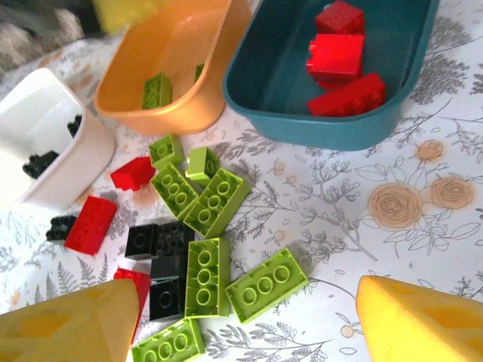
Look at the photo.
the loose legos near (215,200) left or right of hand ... left
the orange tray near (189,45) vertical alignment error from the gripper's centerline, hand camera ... up 7.0 centimetres
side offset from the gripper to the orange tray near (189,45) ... left 7.9 centimetres
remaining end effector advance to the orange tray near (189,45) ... 41.2 centimetres
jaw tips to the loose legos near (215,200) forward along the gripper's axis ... 17.9 centimetres
